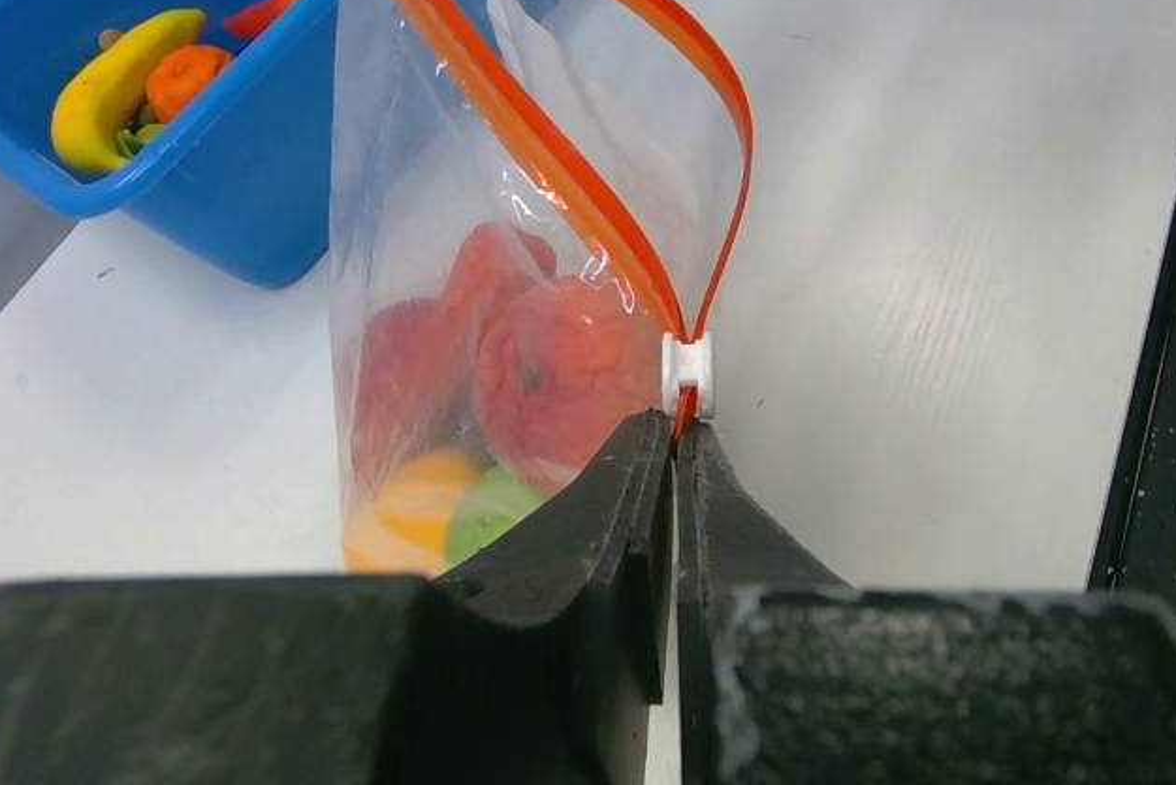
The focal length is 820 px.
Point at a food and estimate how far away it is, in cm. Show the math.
Location: (189, 68)
Edge pixels: (151, 106), (212, 45)
Span in pixels = sqrt((212 - 151)^2 + (106 - 45)^2) = 86 px
True span: about 5.9 cm
Distance = focal length * true span / span in pixels = 820 * 5.9 / 86 = 56.3 cm
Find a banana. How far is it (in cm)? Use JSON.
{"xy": [100, 98], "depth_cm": 54.0}
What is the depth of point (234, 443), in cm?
44.6
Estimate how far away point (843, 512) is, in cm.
33.2
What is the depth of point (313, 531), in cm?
40.1
